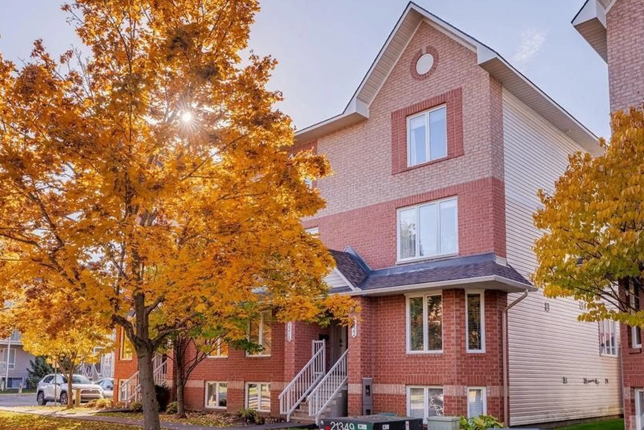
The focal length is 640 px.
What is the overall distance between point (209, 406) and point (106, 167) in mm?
16790

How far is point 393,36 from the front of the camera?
820 inches

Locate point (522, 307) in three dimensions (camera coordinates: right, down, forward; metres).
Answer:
(6.03, 2.77, 19.48)

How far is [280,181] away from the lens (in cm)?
1193

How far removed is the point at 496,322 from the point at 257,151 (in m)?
9.53

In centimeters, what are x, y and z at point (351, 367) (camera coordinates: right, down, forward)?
(88, 460, 1943)

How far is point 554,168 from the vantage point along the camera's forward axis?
22448 millimetres

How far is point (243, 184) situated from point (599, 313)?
7640mm

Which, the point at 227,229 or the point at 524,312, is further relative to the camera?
the point at 524,312

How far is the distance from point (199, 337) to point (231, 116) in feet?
36.4

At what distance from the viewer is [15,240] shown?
1181cm

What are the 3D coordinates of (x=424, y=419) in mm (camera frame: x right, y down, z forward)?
(2860, 5713, 18032)

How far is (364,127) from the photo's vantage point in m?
22.2

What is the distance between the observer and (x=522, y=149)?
20480 millimetres

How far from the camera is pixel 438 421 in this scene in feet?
35.2

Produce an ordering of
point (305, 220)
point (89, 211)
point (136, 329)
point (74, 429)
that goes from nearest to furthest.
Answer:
point (89, 211), point (136, 329), point (74, 429), point (305, 220)

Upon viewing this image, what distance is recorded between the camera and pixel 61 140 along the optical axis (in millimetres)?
10602

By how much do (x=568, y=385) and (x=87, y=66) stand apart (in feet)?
57.5

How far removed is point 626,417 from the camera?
48.3 ft

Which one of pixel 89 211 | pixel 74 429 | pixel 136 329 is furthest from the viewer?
pixel 74 429

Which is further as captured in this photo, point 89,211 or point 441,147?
point 441,147

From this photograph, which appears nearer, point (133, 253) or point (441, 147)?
point (133, 253)

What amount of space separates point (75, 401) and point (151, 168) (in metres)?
22.7
